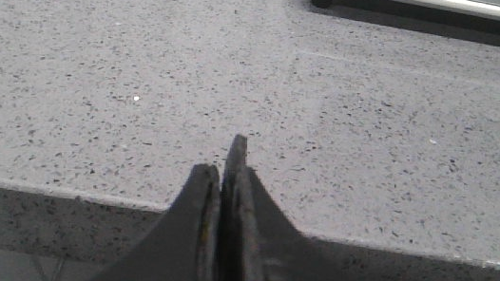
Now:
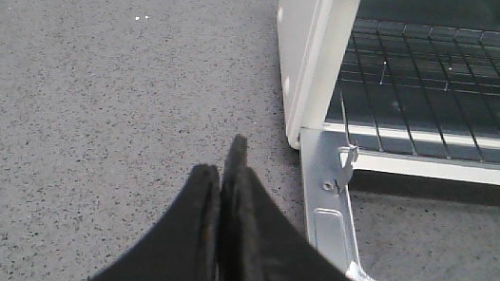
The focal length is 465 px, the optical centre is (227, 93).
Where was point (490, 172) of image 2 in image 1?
out of view
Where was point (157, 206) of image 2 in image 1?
[173, 15]
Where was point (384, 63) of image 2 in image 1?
out of view
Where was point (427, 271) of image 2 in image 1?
[455, 86]
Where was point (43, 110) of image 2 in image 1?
out of view
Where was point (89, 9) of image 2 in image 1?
out of view
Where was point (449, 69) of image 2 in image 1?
out of view
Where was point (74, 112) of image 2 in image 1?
out of view
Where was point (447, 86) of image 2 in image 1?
out of view
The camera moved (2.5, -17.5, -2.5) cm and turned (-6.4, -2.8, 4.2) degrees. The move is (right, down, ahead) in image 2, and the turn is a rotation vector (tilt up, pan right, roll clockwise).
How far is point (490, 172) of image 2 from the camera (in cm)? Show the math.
In image 1: out of view, so can't triangulate
Depth ≈ 35.6 cm
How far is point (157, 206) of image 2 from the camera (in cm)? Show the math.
In image 1: (173, 15)
Lens distortion: small
With the camera's turn undone = (173, 15) rotated by (6.4, 2.8, -4.2) degrees = (187, -36)
Disparity in y = -36 − 206 = -242 px
Pixels from centre = -36 − 93 = -129 px
Depth = (focal length × move down − pixels from centre × move ahead) / disparity = (465 × (-17.5) − (-129) × (-2.5)) / (-242) = (-8137.5 − 322.5) / (-242) = -8460 / (-242) = 35.0 cm
